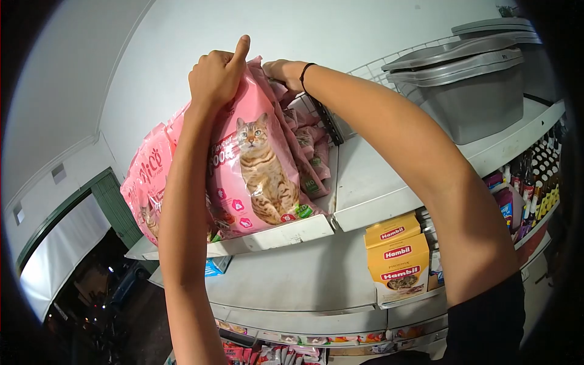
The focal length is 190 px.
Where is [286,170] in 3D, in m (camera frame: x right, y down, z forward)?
(-0.002, -0.012, 0.249)

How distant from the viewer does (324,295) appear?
0.444m

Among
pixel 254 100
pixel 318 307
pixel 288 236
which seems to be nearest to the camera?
pixel 254 100

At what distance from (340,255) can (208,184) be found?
0.459m

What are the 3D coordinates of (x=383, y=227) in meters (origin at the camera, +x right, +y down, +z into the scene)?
(0.182, 0.092, 0.318)

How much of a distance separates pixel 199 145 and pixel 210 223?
0.168 meters

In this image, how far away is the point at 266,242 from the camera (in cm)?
28.9

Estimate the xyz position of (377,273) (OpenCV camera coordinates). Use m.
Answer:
(0.155, 0.162, 0.267)

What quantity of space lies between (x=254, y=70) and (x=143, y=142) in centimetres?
27.2

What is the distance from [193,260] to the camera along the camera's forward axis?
222mm

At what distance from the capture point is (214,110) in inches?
9.27

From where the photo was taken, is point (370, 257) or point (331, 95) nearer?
point (331, 95)

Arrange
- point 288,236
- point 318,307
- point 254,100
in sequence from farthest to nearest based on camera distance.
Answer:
point 318,307 → point 288,236 → point 254,100

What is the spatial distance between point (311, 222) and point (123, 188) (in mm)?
604

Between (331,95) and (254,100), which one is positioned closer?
(331,95)

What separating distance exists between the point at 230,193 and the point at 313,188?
0.131 meters

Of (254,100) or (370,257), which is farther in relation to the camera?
(370,257)

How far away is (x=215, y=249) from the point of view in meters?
0.349

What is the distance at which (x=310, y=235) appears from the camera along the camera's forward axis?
0.261 m

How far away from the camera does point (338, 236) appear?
616 millimetres

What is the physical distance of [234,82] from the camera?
237mm

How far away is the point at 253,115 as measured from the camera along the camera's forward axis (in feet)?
0.784

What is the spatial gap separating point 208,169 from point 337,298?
446 millimetres
